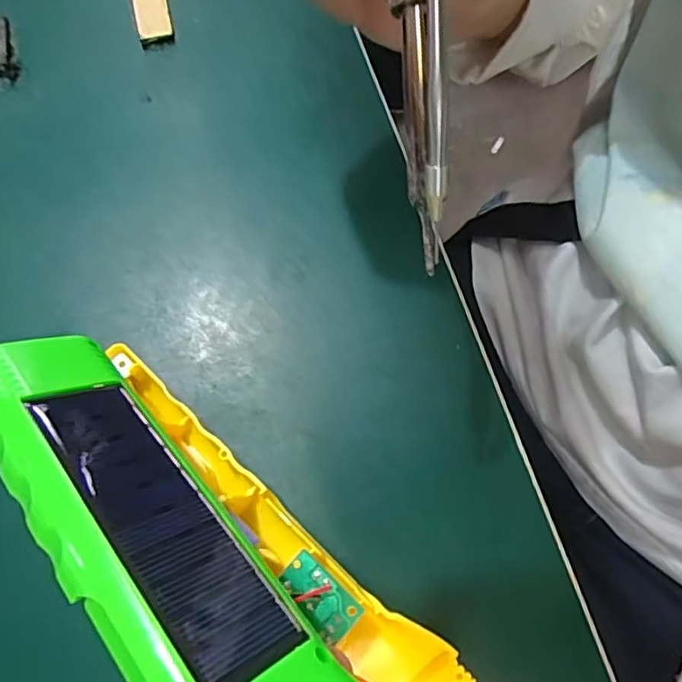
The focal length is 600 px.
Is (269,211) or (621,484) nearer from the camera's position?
(269,211)

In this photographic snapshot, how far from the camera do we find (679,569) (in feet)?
0.97

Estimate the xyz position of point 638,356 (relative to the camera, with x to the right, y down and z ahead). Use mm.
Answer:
(136, 7, 269)

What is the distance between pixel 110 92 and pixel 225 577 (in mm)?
222

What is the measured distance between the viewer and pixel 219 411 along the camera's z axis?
221mm

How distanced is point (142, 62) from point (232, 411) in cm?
16.8

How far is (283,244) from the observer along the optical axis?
0.24 m

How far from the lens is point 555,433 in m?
0.32

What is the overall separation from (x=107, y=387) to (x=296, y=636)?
3.52 inches

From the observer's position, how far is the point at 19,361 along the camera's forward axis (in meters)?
0.17

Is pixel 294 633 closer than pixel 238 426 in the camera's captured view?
Yes

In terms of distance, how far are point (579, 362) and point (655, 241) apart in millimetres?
75

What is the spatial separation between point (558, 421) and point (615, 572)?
97mm

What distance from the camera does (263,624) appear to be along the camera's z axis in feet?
0.45

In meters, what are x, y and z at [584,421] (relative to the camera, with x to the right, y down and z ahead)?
(0.127, 0.042, 0.306)

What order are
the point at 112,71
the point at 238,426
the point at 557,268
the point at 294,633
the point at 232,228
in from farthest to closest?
1. the point at 557,268
2. the point at 112,71
3. the point at 232,228
4. the point at 238,426
5. the point at 294,633

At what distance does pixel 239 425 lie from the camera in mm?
219

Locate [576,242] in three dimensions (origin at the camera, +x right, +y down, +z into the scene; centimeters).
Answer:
(12.1, -5.1, 30.5)

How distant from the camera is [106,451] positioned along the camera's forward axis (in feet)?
0.52

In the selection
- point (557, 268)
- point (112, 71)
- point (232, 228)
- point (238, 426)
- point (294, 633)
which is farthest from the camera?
point (557, 268)

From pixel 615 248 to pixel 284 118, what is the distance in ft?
0.52

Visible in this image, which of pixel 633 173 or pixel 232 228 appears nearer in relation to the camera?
pixel 232 228

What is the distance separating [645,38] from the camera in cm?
27.8
